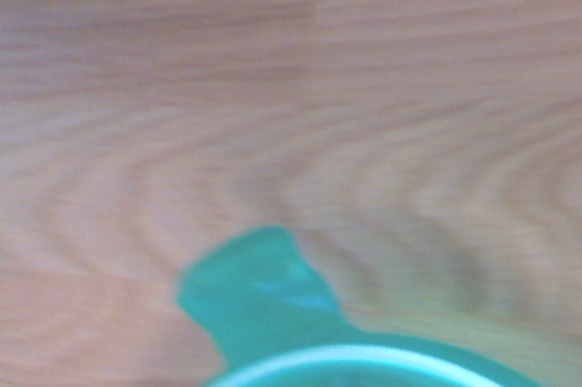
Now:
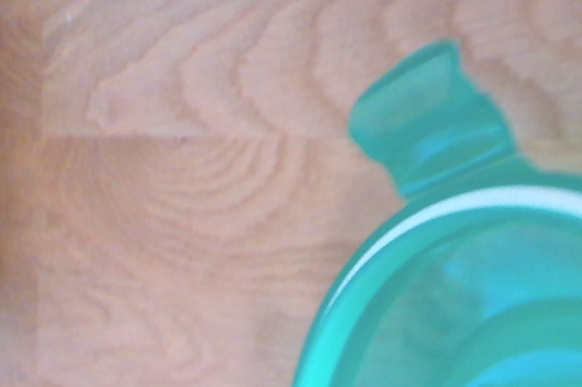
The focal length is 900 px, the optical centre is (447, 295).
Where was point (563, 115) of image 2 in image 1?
[379, 284]
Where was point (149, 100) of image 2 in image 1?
out of view
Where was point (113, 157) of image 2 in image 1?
out of view
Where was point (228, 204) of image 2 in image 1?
[31, 335]
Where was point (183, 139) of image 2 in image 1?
out of view
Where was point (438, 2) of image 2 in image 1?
[267, 176]
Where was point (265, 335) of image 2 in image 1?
out of view
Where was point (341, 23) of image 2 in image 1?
[169, 180]
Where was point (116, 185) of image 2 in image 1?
out of view
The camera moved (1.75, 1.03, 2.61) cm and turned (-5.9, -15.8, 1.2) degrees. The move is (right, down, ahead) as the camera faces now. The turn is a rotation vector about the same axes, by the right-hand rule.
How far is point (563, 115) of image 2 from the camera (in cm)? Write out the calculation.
In image 1: (379, 284)
Lens distortion: small
With the camera's turn undone = (379, 284) rotated by (5.9, 15.8, -1.2) degrees = (629, 188)
Disparity in y = 188 - 115 = 73 px
Pixels from centre = 188 - 295 = -107 px
Depth = (focal length * move down - pixels from centre * move ahead) / disparity = (900 * 1.03 - (-107) * 2.61) / 73 = (927 - (-279.27)) / 73 = 1206.27 / 73 = 16.5 cm
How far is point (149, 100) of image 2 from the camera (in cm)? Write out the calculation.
In image 1: out of view, so can't triangulate
Depth: about 26.8 cm
